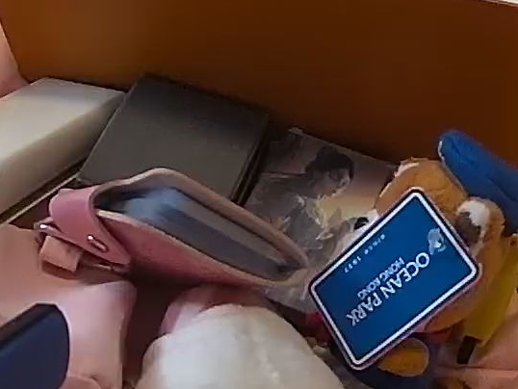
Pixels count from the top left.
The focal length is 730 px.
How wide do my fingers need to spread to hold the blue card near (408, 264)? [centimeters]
around 3.8 cm
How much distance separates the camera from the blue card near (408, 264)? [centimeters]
around 24.5 cm
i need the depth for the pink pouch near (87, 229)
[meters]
around 0.265 m
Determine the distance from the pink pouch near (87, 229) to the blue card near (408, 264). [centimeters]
around 12.0 cm
